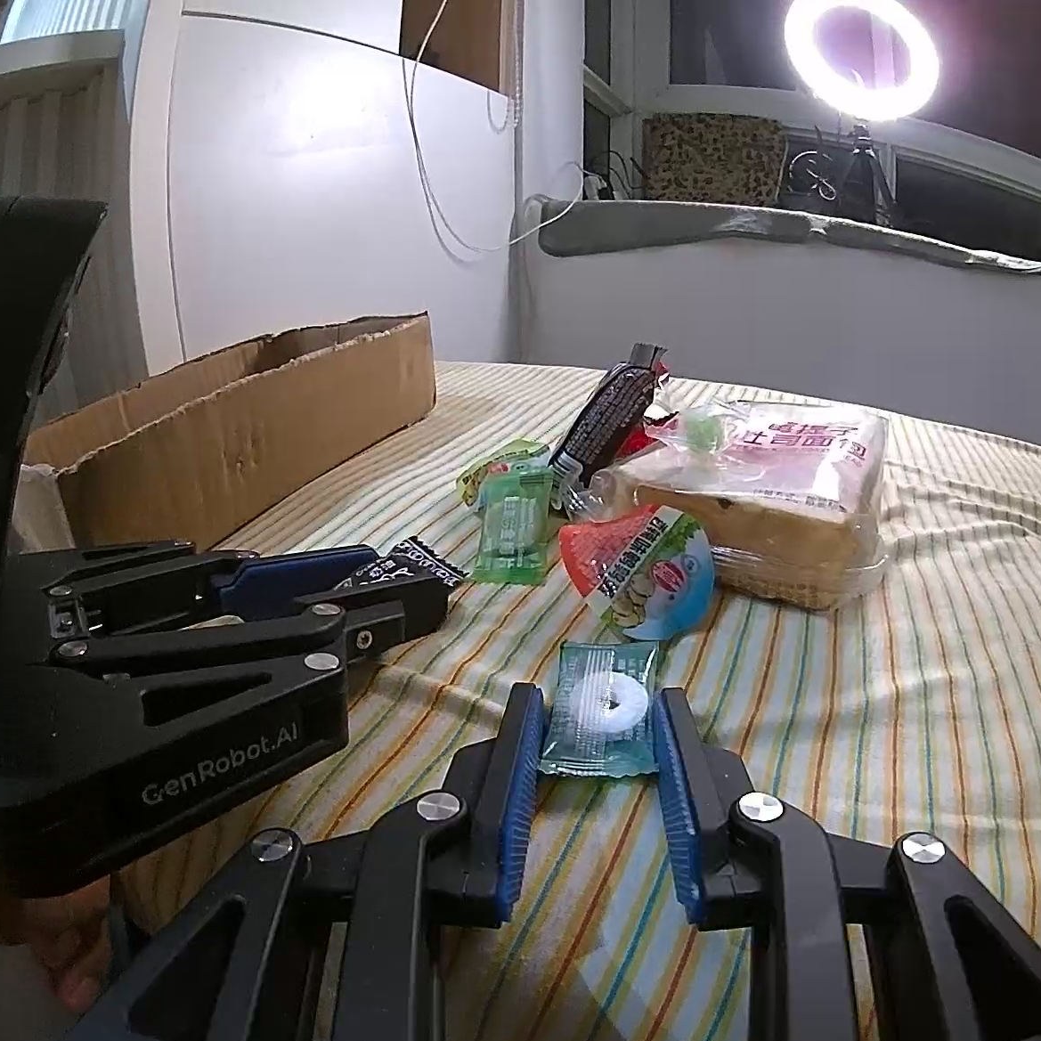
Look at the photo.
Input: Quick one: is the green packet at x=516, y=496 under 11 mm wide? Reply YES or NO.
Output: NO
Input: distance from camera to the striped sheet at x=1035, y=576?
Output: 173 mm
